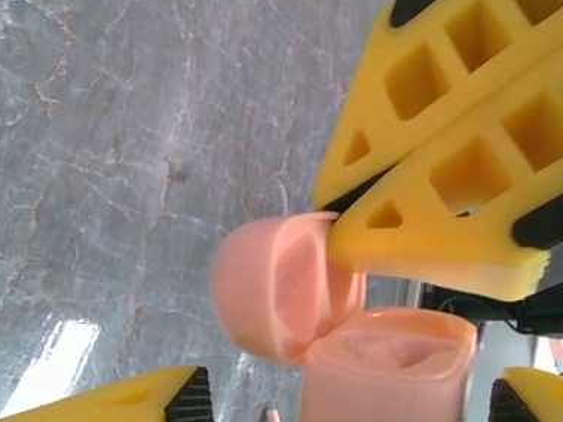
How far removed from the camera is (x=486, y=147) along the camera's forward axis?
3.32 inches

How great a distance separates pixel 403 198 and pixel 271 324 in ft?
0.091

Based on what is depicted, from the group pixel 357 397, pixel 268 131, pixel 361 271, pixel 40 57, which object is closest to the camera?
pixel 357 397

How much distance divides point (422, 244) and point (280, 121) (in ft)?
0.908

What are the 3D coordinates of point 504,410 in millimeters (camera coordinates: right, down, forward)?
(32, 28, 82)

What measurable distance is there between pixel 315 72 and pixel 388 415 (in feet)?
1.124

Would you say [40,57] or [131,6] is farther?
[131,6]

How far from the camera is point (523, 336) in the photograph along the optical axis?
688 millimetres

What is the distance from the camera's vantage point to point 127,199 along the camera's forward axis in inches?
10.25

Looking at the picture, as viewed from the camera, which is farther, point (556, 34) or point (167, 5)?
point (167, 5)

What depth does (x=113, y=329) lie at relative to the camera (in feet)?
0.817

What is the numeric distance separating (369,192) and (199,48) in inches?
9.21

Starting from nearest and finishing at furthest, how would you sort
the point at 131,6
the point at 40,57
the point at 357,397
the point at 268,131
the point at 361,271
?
1. the point at 357,397
2. the point at 361,271
3. the point at 40,57
4. the point at 131,6
5. the point at 268,131

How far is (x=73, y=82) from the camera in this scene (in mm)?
244

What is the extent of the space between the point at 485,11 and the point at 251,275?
5.5 cm

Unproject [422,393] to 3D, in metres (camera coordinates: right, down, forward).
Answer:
(0.018, 0.023, 0.074)

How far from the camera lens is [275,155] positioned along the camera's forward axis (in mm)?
349

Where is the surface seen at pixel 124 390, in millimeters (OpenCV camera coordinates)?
(-22, 25, 85)

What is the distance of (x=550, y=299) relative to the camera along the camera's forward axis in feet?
1.413

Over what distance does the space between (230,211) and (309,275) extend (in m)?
0.224

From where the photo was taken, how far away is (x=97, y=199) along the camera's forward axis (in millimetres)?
248

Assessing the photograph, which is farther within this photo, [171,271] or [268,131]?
[268,131]

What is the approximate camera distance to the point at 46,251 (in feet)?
0.750
